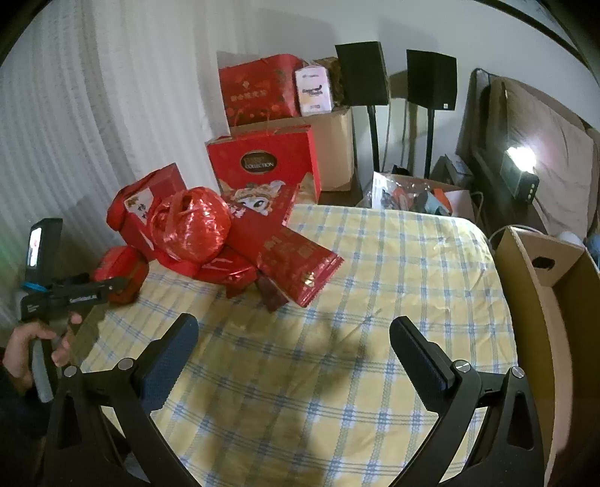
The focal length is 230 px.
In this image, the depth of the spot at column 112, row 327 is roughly 0.246 m.
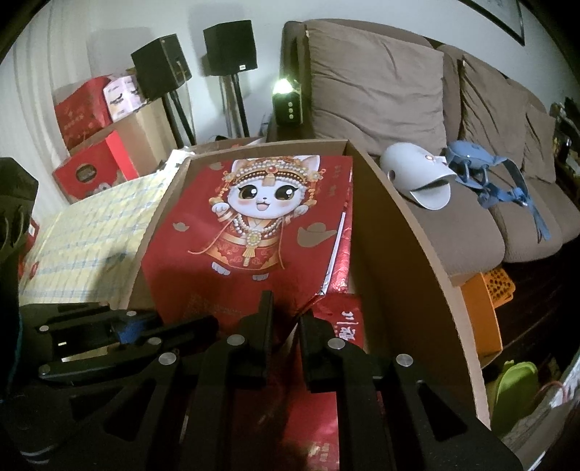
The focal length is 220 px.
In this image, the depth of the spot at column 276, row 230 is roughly 0.159 m.
